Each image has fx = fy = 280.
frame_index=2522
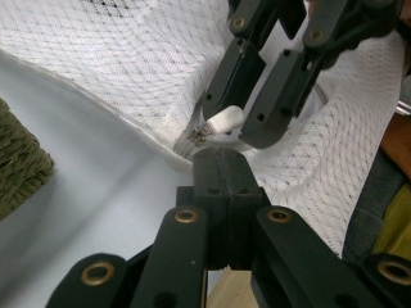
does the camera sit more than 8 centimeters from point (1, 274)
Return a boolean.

True

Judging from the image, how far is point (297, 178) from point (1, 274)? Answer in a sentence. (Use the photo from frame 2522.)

distance from point (297, 178) to point (1, 274) is roughly 14.9 centimeters

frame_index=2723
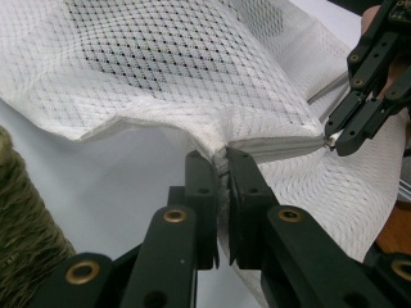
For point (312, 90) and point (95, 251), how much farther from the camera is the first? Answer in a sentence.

Seen from the camera, point (312, 90) lies further off than point (95, 251) by about 12.5 centimeters.

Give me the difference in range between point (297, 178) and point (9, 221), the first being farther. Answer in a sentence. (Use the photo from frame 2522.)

Subtracting the depth of point (9, 221) from that of point (297, 178) gives 2.6 centimeters.

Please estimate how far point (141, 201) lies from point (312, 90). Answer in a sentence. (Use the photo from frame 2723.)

The 3D distance between point (141, 201) and point (312, 90) comes to 20.2 centimeters.

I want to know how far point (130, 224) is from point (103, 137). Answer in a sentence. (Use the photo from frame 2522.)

The vector from point (130, 224) to point (103, 137) has a length of 5.2 centimeters.

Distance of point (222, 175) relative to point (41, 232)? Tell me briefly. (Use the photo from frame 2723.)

Straight-line distance, point (41, 232) to point (222, 175): 6.6 centimeters.

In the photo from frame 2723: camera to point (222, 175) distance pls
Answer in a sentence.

Along the camera's viewing axis, point (222, 175) is 10.6 centimeters out.

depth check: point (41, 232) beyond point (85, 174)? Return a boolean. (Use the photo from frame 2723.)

False

